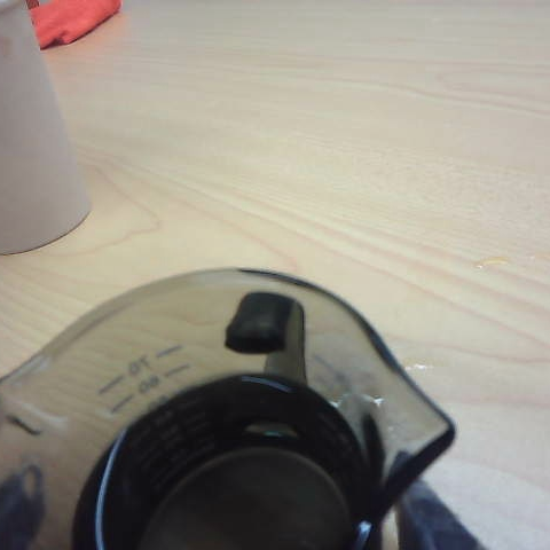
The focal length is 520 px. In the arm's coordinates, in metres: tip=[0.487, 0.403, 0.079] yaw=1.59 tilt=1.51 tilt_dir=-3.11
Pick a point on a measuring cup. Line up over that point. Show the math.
Measuring cup: pixel (204, 425)
Where the gripper would land: below the image
Gap right in the image ≈ -0.012 m
Gap up in the image ≈ 0.035 m
Image right, in the arm's axes = (cos(yaw), sin(yaw)) = (cos(1.59), sin(1.59)) = (-0.019, 1.000)
Image up, in the arm's axes = (-sin(yaw), cos(yaw)) = (-1.000, -0.019)
Move = gap right * image right + gap up * image up = -0.012 * (-0.019, 1.000) + 0.035 * (-1.000, -0.019) = (-0.035, -0.013) m
Goal = tip + move = (0.487, 0.403) + (-0.035, -0.013) = (0.452, 0.390) m
Distance to move = sqrt((-0.035)^2 + (-0.013)^2) = 0.037 m
Lined up before the move (within 0.02 m)? 0.037 >= 0.02, so no
